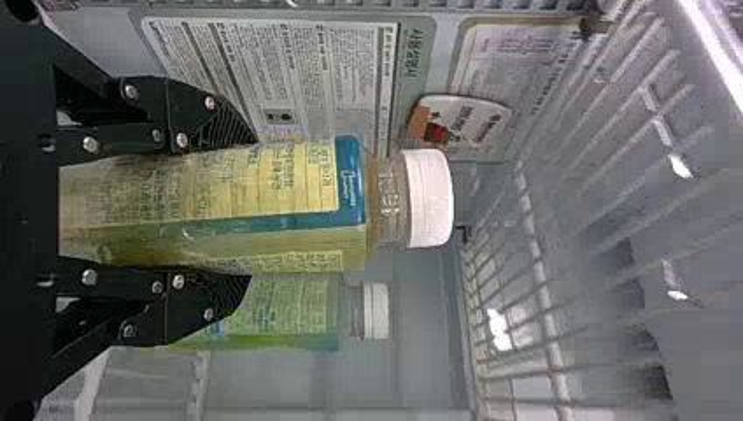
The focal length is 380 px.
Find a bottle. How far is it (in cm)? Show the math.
Pixel: (272, 206)
Edge pixels: (255, 146), (257, 272)
Span in pixels = √((257 - 255)² + (272 - 146)²) = 126 px
Real span ≈ 4.8 cm
Distance = focal length × real span / span in pixels = 380 × 4.8 / 126 = 14.5 cm
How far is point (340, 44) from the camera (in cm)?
21.6
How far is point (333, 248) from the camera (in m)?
0.14
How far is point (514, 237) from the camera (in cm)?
29.4
